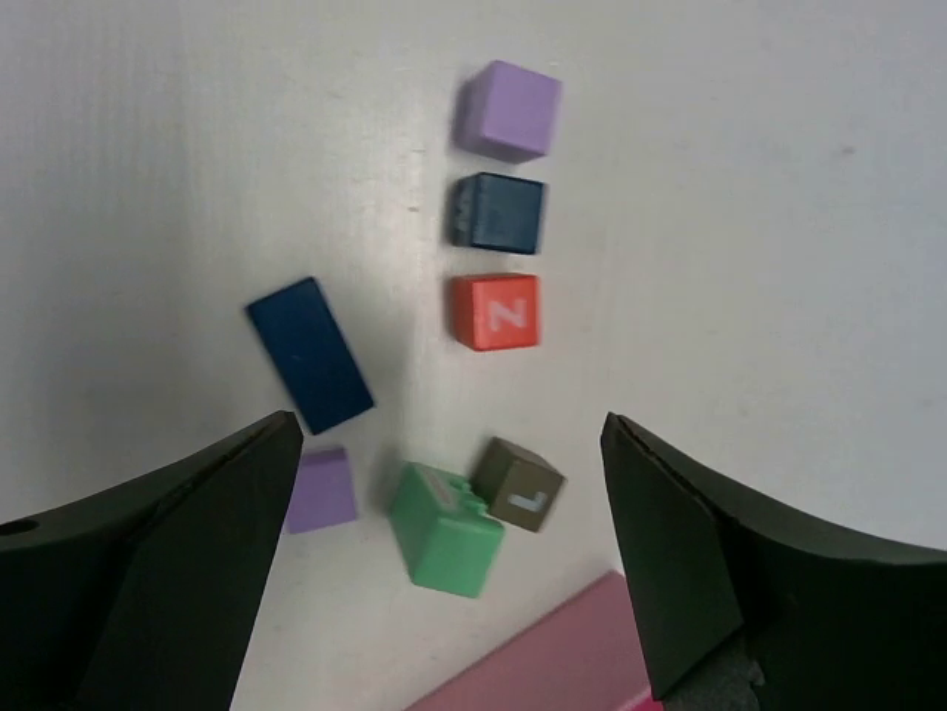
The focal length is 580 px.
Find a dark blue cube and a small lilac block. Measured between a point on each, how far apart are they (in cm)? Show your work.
Dark blue cube: pixel (499, 212), depth ~ 23.0 cm
Small lilac block: pixel (321, 491), depth ~ 24.5 cm
Offset in the image plane ~ 13.6 cm
Depth offset = 24.5 - 23.0 = 1.5 cm
Total distance = sqrt(offset in the image plane**2 + depth offset**2) = sqrt(13.6**2 + 1.5**2) = 13.7 cm
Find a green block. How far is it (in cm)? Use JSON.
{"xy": [446, 528], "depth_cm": 21.6}
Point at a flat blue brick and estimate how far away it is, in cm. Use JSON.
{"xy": [308, 354], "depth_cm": 23.3}
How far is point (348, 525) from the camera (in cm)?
26.6
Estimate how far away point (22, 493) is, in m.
0.22
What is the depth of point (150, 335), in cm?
22.7
